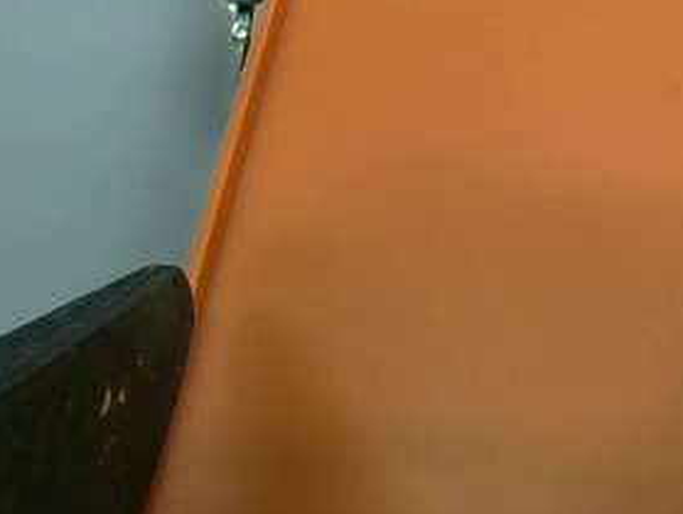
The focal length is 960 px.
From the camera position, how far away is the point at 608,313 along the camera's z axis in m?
0.147

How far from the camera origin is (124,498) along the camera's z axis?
135mm

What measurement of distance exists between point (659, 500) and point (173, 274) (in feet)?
0.261

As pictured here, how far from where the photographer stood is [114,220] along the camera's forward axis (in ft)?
1.379

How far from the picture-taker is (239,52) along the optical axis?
500mm

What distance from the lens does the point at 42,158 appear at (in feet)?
1.245

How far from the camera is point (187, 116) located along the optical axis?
0.466 meters

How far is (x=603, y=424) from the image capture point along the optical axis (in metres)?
0.143

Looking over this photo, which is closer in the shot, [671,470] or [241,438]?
[671,470]

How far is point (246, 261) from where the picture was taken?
0.170 meters

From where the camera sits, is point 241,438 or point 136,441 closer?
point 136,441

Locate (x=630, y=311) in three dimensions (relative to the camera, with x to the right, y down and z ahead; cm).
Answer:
(4.5, 0.9, 14.6)

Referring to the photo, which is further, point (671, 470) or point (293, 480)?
point (293, 480)

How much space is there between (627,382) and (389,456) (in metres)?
0.039

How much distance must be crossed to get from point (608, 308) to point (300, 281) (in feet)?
0.170

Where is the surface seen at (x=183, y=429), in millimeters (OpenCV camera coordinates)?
(-25, 28, 166)

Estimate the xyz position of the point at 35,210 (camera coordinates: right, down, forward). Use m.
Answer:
(-0.111, -0.018, 0.378)

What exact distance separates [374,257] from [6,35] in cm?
24.5

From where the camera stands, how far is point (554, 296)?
0.494 feet

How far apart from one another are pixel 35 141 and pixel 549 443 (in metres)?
0.282
